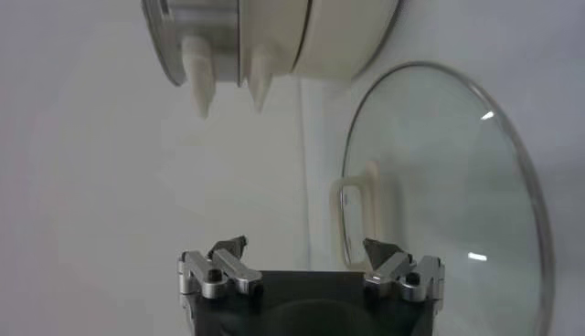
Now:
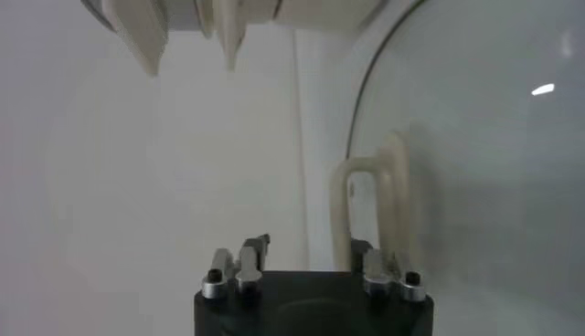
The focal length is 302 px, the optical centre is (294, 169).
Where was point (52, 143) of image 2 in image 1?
[93, 159]
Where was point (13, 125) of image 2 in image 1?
[62, 144]
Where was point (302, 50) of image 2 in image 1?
[305, 84]
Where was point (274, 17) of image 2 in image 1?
[291, 71]
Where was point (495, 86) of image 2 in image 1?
[433, 134]
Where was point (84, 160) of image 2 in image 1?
[120, 173]
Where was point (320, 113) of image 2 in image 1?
[321, 137]
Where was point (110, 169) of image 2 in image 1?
[141, 181]
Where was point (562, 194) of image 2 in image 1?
[464, 200]
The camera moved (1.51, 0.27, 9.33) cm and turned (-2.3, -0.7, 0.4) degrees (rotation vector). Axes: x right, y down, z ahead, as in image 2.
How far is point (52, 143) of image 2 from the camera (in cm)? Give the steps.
Same point in image 1: (93, 159)
Lens distortion: small
With the camera's turn undone = (93, 159) rotated by (2.3, 0.7, -0.4) degrees = (98, 148)
Shift in x = 98 - 52 = 46 px
Pixels from centre = 98 - 294 = -196 px
Depth = (focal length * move right - pixels from centre * move ahead) / shift = (302 * 1.51 - (-196) * 9.33) / 46 = (456.02 - (-1828.68)) / 46 = 2284.7 / 46 = 49.7 cm
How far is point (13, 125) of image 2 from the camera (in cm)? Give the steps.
Same point in image 1: (62, 144)
Lens distortion: small
With the camera's turn undone = (62, 144) rotated by (2.3, 0.7, -0.4) degrees = (67, 134)
Shift in x = 67 - 13 = 54 px
Pixels from centre = 67 - 294 = -227 px
Depth = (focal length * move right - pixels from centre * move ahead) / shift = (302 * 1.51 - (-227) * 9.33) / 54 = (456.02 - (-2117.91)) / 54 = 2573.93 / 54 = 47.7 cm
